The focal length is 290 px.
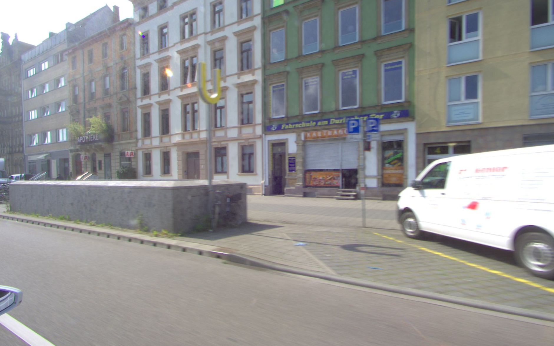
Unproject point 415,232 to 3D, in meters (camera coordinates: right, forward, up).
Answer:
(3.13, 6.50, -1.30)

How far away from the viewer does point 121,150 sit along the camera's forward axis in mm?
28324

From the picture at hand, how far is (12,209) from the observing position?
13.0 meters

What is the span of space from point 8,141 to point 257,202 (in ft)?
160

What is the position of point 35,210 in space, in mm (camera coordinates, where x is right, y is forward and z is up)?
(-9809, 11773, -1466)

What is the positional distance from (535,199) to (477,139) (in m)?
10.6

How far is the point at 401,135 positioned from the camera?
48.6 feet

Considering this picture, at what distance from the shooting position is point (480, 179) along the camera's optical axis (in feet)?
16.3

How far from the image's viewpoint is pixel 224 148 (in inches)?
838

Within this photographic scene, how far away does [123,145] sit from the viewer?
91.6ft

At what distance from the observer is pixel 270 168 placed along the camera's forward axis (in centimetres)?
2008

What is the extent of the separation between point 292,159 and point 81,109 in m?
27.3

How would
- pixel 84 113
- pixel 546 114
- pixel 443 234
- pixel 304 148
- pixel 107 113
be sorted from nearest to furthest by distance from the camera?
1. pixel 443 234
2. pixel 546 114
3. pixel 304 148
4. pixel 107 113
5. pixel 84 113

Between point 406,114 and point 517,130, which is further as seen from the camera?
point 406,114

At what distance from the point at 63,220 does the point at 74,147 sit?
27757 millimetres

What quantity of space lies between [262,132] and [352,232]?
12268mm

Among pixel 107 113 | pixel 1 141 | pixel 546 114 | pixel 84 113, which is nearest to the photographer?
pixel 546 114

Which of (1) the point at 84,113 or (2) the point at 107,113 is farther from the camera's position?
(1) the point at 84,113

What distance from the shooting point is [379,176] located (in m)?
15.7

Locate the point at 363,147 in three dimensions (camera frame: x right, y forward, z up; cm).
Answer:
(475, 1589, 136)

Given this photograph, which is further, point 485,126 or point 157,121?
point 157,121

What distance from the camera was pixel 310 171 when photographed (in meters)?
22.1

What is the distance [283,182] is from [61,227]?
1191 cm
